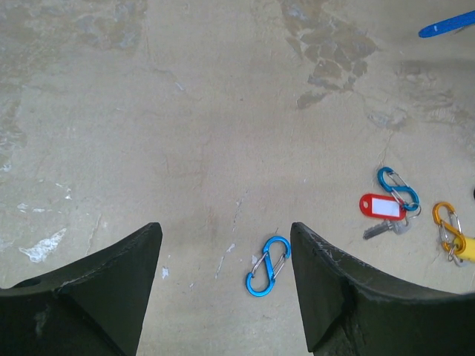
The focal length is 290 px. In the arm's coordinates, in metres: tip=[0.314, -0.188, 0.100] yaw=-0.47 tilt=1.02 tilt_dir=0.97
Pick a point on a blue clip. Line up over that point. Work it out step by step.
Blue clip: pixel (266, 256)
Spot straight below the gripper: (206, 230)
Gap right in the image ≈ 0.048 m
Gap up in the image ≈ -0.020 m
Image right, in the arm's axes = (cos(yaw), sin(yaw)) = (cos(-0.47), sin(-0.47)) = (0.892, -0.453)
Image up, in the arm's axes = (-sin(yaw), cos(yaw)) = (0.453, 0.892)
Move = gap right × image right + gap up × image up = 0.048 × (0.892, -0.453) + (-0.020) × (0.453, 0.892) = (0.034, -0.040) m
New position = tip + move = (0.314, -0.188) + (0.034, -0.040) = (0.348, -0.228) m
Distance to move = √(0.034² + (-0.040)²) = 0.052 m
Lined up before moving (within 0.02 m)? 0.052 ≥ 0.02, so no
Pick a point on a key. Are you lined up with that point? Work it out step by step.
Key: pixel (401, 226)
Spot straight below the gripper: (206, 230)
Gap right in the image ≈ 0.185 m
Gap up in the image ≈ 0.004 m
Image right, in the arm's axes = (cos(yaw), sin(yaw)) = (cos(-0.47), sin(-0.47)) = (0.892, -0.453)
Image up, in the arm's axes = (-sin(yaw), cos(yaw)) = (0.453, 0.892)
Move = gap right × image right + gap up × image up = 0.185 × (0.892, -0.453) + 0.004 × (0.453, 0.892) = (0.167, -0.080) m
New position = tip + move = (0.314, -0.188) + (0.167, -0.080) = (0.481, -0.268) m
Distance to move = √(0.167² + (-0.080)²) = 0.185 m
Lined up (within 0.02 m)? 0.185 ≥ 0.02, so no
